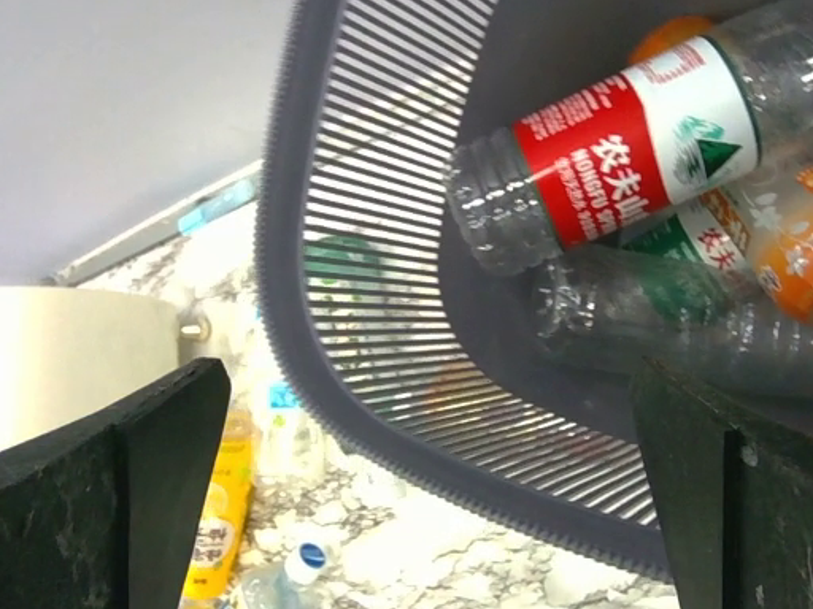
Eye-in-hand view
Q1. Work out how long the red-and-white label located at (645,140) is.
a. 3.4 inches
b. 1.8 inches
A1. a

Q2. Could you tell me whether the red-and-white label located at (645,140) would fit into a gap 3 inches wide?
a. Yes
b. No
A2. a

